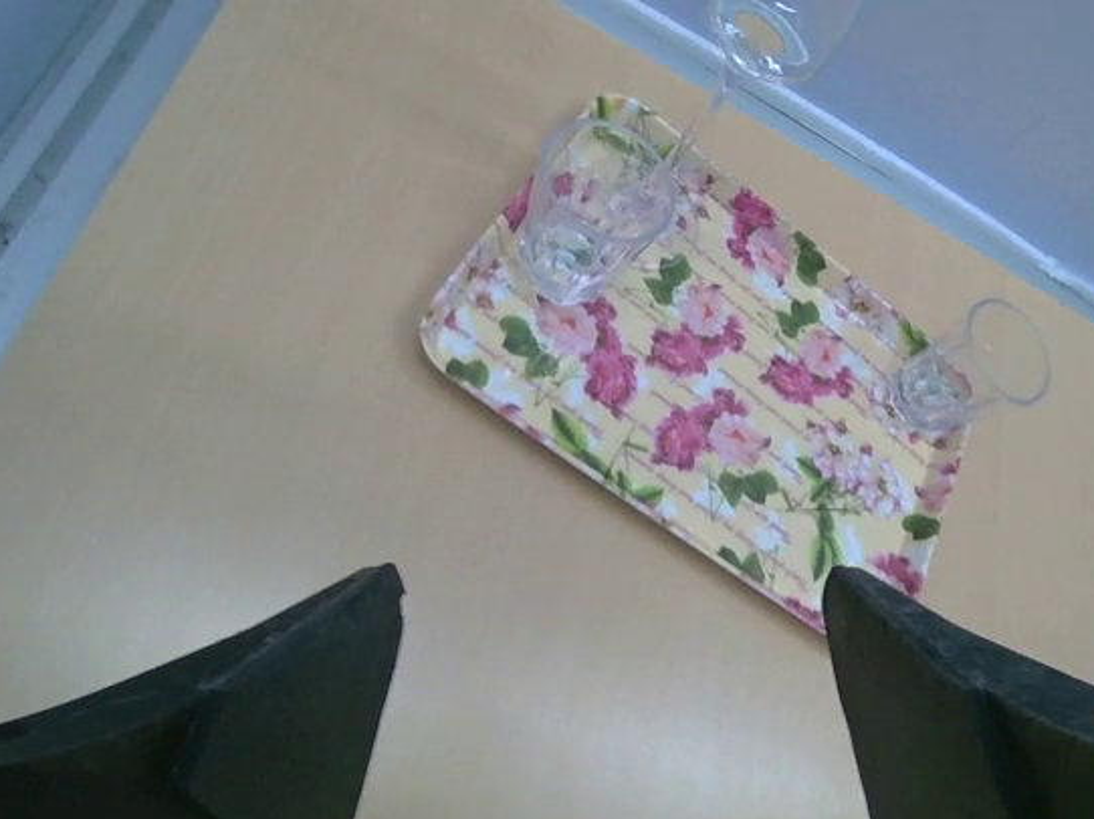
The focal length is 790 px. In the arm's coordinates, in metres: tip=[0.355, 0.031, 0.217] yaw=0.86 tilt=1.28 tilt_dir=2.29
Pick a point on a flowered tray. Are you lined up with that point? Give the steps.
Flowered tray: at (715, 392)
Going straight down, the gripper lands at: (419, 695)
Error right in the picture ≈ 0.141 m
Error up in the picture ≈ 0.163 m
Picture right, in the arm's axes = (cos(yaw), sin(yaw)) = (cos(0.86), sin(0.86)) = (0.652, 0.758)
Picture up, in the arm's axes = (-sin(yaw), cos(yaw)) = (-0.758, 0.652)
Move = error right × picture right + error up × picture up = 0.141 × (0.652, 0.758) + 0.163 × (-0.758, 0.652) = (-0.032, 0.213) m
Target = tip + move = (0.355, 0.031) + (-0.032, 0.213) = (0.323, 0.244) m
Distance to move = √((-0.032)² + 0.213²) = 0.215 m
Lined up (within 0.02 m)? 0.215 ≥ 0.02, so no
